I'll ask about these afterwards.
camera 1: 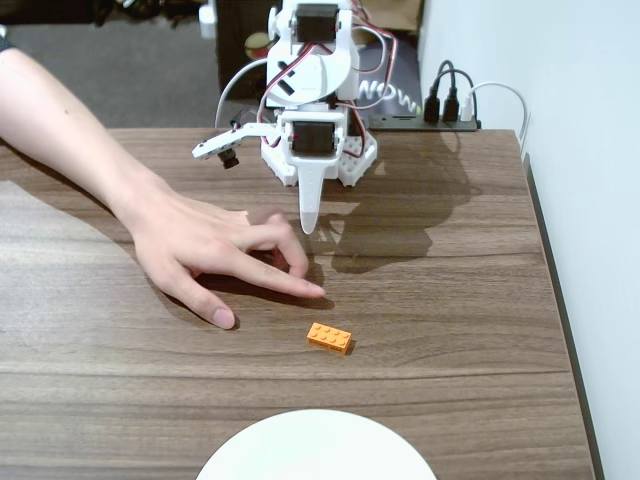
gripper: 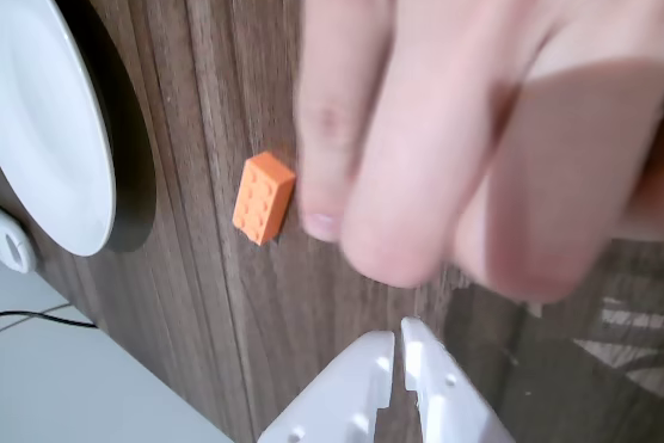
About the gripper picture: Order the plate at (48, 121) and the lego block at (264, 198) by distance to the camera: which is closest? lego block
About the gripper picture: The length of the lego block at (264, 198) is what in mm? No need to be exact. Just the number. 35
